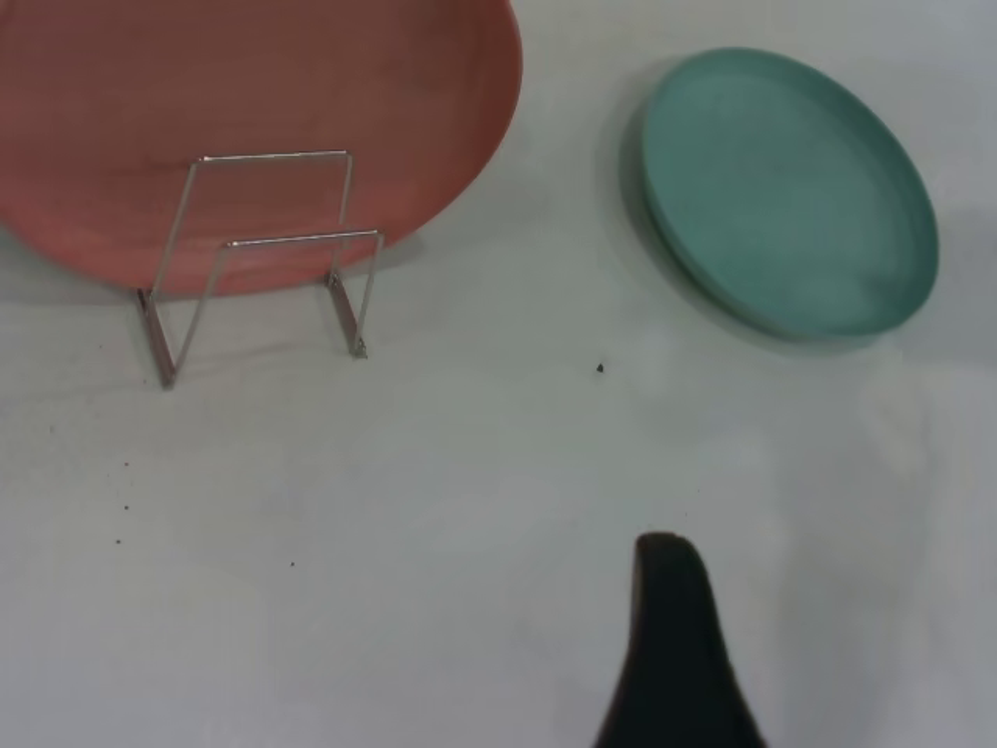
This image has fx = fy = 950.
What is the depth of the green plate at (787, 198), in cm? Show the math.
Physical size ≈ 19.4 cm
Edges: (665, 77), (907, 318)
Size in pixels = sqrt((907 - 665)^2 + (318 - 77)^2) = 342 px
Distance = focal length * physical size / size in pixels = 950 * 19.4 / 342 = 53.9 cm
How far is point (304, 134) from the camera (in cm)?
37.5
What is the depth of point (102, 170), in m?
0.35
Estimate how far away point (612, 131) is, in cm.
54.8
